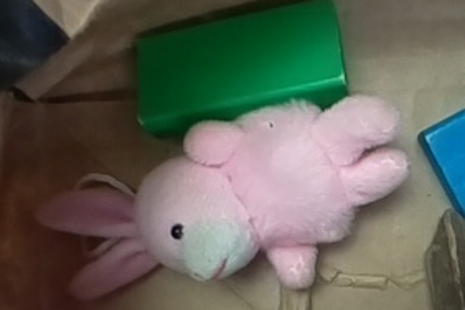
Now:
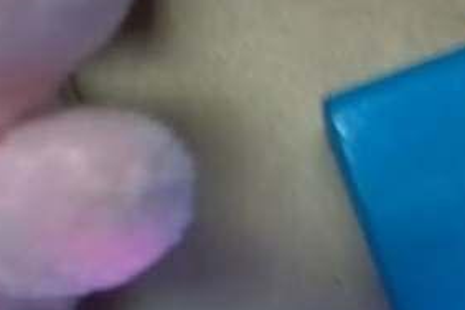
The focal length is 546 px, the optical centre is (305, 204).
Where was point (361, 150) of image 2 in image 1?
[436, 148]
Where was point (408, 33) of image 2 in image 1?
[445, 97]
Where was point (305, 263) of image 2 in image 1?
[416, 189]
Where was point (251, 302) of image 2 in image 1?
[398, 207]
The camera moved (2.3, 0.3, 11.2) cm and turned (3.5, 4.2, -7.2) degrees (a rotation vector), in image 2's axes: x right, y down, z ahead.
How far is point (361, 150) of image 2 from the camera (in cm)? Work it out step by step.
In image 1: (436, 148)
Lens distortion: small
Without the rotation = (436, 148) rotated by (-3.5, -4.2, 7.2) degrees = (398, 196)
Shift in y = 196 - 150 = 46 px
Pixels from centre = 196 - 204 = -8 px
Depth = (focal length · move down - pixels from centre · move ahead) / shift = (546 · 0.3 - (-8) · 11.2) / 46 = (163.8 - (-89.6)) / 46 = 253.4 / 46 = 5.5 cm
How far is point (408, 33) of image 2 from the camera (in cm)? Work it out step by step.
In image 1: (445, 97)
Lens distortion: small
Without the rotation = (445, 97) rotated by (-3.5, -4.2, 7.2) degrees = (412, 148)
Shift in y = 148 - 33 = 115 px
Pixels from centre = 148 - 204 = -56 px
Depth = (focal length · move down - pixels from centre · move ahead) / shift = (546 · 0.3 - (-56) · 11.2) / 115 = (163.8 - (-627.2)) / 115 = 791 / 115 = 6.9 cm
